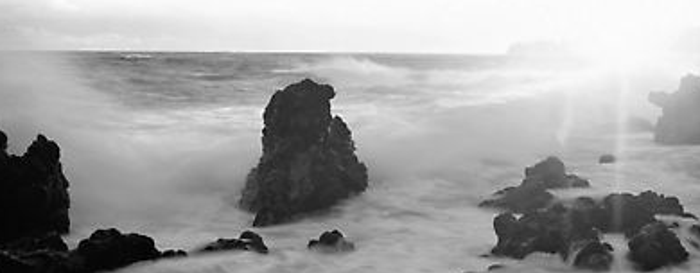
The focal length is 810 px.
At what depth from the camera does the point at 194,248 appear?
38.1 feet

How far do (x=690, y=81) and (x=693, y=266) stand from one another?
18.4 meters

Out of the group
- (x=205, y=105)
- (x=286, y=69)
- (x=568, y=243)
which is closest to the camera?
(x=568, y=243)

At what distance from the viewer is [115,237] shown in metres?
10.6

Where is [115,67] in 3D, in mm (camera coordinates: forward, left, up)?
(52814, 14904, 4419)

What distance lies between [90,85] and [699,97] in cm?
1960

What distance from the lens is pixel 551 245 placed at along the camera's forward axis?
1042 cm

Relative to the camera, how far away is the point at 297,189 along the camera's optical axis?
1465 centimetres

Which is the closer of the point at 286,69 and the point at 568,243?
the point at 568,243

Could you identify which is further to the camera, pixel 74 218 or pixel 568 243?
pixel 74 218

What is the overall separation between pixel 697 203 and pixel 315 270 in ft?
24.4

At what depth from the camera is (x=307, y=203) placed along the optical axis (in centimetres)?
1459

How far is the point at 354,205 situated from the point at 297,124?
1.92 metres

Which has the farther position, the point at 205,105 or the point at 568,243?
the point at 205,105

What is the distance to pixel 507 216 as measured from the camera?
11284mm

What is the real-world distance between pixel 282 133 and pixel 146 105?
15954 millimetres

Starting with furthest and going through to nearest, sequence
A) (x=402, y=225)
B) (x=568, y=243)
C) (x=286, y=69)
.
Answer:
(x=286, y=69)
(x=402, y=225)
(x=568, y=243)

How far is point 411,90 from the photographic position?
153 feet

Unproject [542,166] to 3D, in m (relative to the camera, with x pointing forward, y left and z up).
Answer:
(16.05, -3.91, -0.60)

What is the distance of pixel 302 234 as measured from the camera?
42.2 ft

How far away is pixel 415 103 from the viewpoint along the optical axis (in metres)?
36.5

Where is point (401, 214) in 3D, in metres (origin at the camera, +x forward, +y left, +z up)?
(14.32, -0.93, -1.39)

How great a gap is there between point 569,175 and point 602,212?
194 inches
